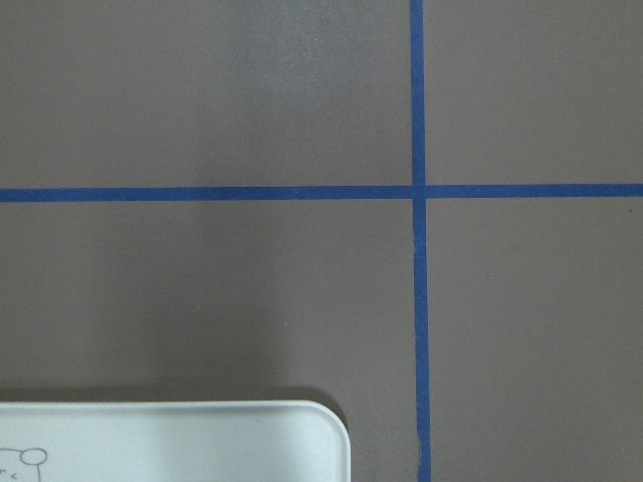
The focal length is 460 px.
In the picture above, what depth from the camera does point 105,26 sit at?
0.347 meters

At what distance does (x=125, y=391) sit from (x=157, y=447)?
0.154 ft

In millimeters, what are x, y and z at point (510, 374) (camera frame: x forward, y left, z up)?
(348, -142, -101)

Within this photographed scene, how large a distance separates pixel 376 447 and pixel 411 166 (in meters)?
0.212

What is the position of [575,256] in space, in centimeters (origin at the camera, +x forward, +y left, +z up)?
(35.2, -19.2, -1.3)

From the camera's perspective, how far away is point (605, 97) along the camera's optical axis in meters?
0.356

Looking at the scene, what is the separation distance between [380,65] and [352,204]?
0.353 ft

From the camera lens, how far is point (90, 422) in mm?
335

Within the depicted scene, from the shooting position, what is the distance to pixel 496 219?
351mm

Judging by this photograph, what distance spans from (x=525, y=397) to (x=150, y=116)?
0.351 metres

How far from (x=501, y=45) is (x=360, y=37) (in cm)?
10.9

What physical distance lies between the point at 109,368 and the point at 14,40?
0.255m

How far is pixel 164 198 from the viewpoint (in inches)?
13.56

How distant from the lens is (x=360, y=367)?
345mm

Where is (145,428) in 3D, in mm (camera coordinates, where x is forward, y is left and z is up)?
(336, 128, -137)

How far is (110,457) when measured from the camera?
0.335m

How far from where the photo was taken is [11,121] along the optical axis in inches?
13.50

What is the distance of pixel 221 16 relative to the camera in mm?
349
